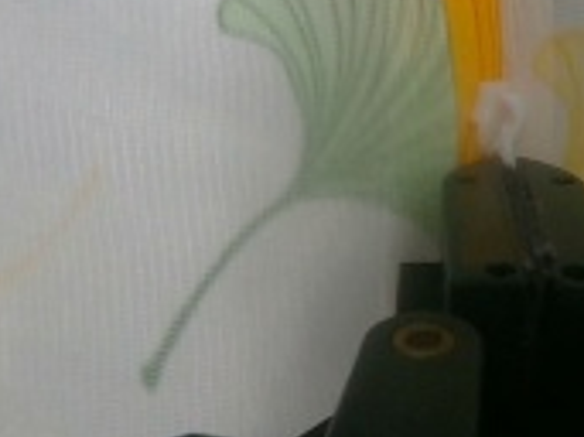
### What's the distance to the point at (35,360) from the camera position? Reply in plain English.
Maybe 13.9cm.

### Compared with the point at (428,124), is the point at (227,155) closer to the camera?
no

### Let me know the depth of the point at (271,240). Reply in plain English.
The depth is 11.6cm.

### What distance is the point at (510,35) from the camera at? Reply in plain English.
Maybe 11.0cm.

